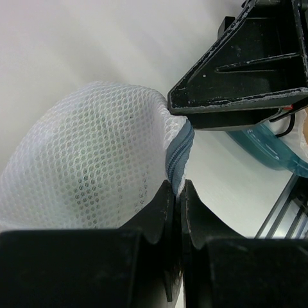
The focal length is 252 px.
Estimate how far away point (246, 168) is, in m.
0.41
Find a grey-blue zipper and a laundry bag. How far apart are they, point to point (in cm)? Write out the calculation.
Grey-blue zipper: pixel (182, 151), depth ~ 13.0 cm
Laundry bag: pixel (89, 166), depth ~ 16.8 cm
Gap in the image plane ~ 6.2 cm
Depth gap = 16.8 - 13.0 = 3.8 cm
Total distance = sqrt(gap in the image plane**2 + depth gap**2) = sqrt(6.2**2 + 3.8**2) = 7.3 cm
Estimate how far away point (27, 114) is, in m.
0.29
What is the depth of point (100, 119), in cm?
17.1
